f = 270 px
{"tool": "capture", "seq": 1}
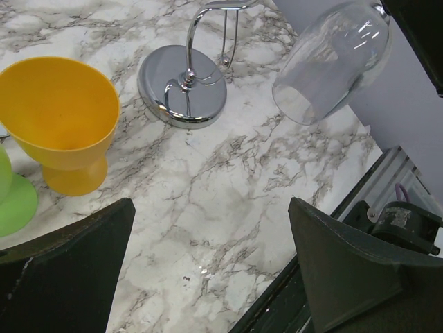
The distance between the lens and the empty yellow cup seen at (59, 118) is 10.8 inches.
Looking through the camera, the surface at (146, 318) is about 13.0 inches away.
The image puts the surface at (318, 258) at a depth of 4.1 inches.
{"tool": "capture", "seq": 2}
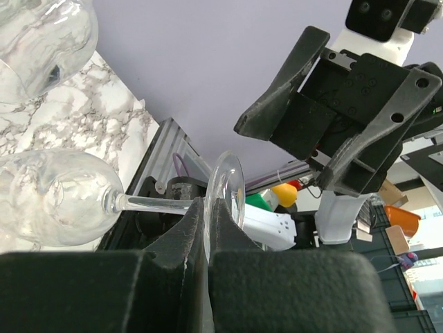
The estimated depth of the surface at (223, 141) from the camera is 29.8 inches.
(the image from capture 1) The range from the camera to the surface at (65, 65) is 8.7 inches.
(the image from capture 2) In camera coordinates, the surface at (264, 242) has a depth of 19.8 inches.
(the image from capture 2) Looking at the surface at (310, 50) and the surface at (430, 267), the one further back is the surface at (430, 267).
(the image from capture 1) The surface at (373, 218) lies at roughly 21.0 inches from the camera.
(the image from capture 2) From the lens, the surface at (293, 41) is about 21.7 inches away.
